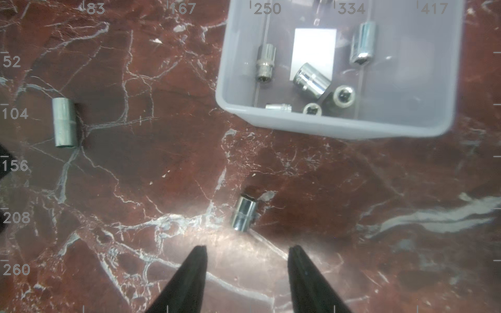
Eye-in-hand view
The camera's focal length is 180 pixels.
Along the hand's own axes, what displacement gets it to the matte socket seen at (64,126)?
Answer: Left by 18.7 cm, up by 3.1 cm and forward by 10.9 cm.
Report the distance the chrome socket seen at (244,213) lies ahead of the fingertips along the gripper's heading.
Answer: 4.7 cm.
